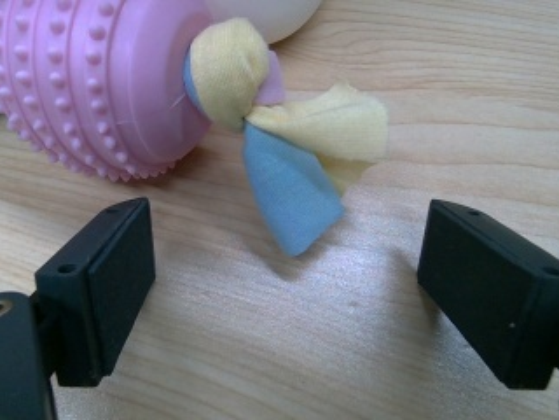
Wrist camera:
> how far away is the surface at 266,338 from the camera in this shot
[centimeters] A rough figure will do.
9 centimeters
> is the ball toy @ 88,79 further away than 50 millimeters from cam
Yes
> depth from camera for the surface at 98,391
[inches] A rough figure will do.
3 inches
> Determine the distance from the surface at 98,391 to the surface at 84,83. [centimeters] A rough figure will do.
7 centimeters
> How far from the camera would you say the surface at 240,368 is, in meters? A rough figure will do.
0.09 meters
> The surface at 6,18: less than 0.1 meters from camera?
Yes
